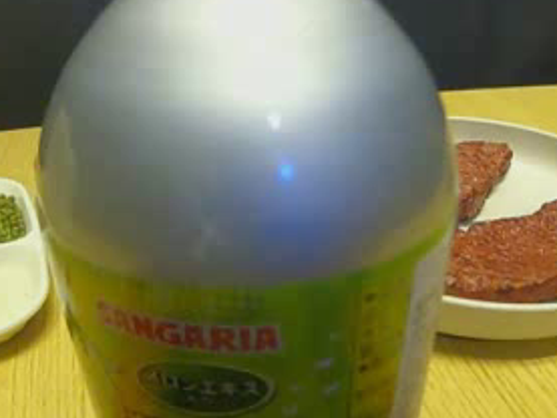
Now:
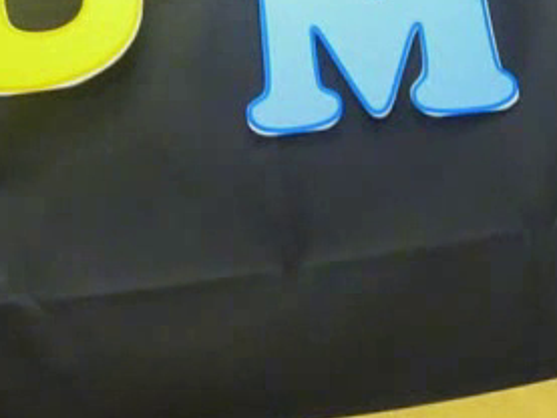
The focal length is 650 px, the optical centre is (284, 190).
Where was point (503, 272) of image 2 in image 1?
out of view
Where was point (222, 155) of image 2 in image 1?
out of view
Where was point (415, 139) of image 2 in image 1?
out of view
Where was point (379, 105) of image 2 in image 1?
out of view
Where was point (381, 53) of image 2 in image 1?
out of view
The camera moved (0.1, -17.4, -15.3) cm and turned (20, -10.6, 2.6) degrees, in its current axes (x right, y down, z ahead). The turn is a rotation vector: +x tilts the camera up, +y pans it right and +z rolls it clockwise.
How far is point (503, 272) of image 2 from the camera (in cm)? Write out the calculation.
In image 1: out of view, so can't triangulate
Estimated depth: about 75.1 cm
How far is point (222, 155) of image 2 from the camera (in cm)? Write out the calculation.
In image 1: out of view, so can't triangulate
Estimated depth: about 71.7 cm
